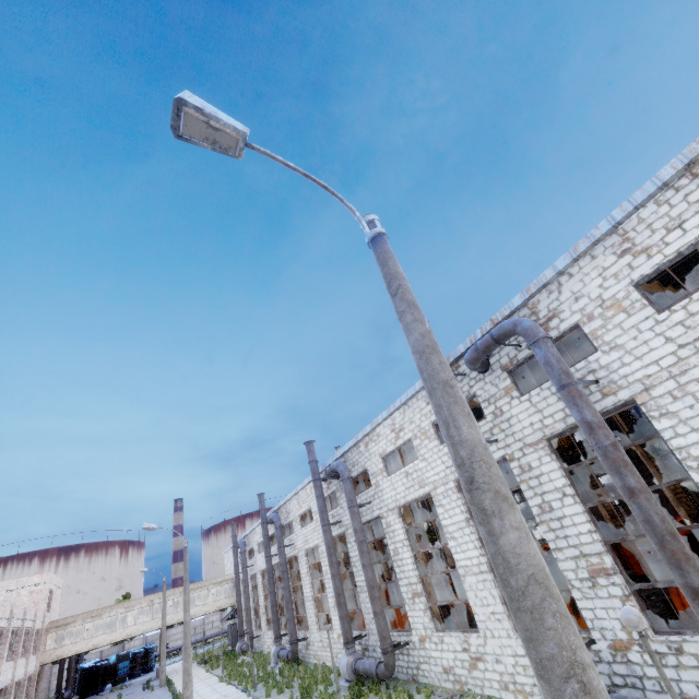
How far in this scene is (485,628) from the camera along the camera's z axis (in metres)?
12.8

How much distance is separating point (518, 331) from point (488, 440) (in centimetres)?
422

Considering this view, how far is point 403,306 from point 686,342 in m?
8.71

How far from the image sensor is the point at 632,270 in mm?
9359

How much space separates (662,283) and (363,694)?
2123 cm

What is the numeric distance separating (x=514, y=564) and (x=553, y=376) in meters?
8.58

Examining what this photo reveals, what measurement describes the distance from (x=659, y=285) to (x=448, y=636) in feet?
53.6

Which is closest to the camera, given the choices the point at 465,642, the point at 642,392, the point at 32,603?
the point at 642,392

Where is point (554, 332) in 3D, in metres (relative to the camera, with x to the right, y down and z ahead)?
(6.50, -0.54, 11.10)

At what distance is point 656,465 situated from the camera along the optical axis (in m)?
23.1

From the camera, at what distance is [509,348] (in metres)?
12.5

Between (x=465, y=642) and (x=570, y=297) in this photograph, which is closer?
(x=570, y=297)

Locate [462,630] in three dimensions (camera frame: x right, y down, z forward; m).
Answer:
(4.49, 11.17, 13.88)

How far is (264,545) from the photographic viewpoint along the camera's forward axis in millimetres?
31734

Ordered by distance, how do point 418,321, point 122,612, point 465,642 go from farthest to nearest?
1. point 122,612
2. point 465,642
3. point 418,321

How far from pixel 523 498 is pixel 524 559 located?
209 ft

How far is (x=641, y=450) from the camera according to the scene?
933 inches

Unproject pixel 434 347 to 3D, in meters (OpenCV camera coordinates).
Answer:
(0.86, -0.02, 3.57)

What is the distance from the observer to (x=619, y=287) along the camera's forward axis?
960 centimetres

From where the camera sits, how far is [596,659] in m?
9.69

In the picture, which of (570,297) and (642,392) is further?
(570,297)

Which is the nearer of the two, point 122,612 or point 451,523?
point 451,523

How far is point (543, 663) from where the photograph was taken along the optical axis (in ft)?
7.61
